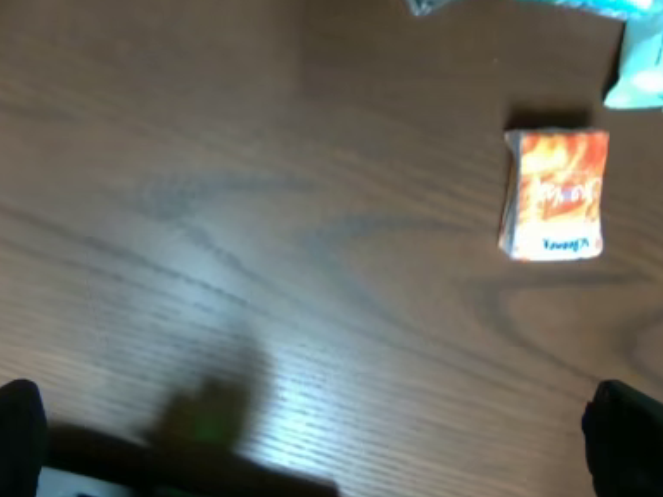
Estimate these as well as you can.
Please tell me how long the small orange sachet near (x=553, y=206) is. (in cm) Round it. About 7 centimetres
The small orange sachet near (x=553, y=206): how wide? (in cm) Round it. About 5 centimetres
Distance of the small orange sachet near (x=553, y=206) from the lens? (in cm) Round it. About 31 centimetres
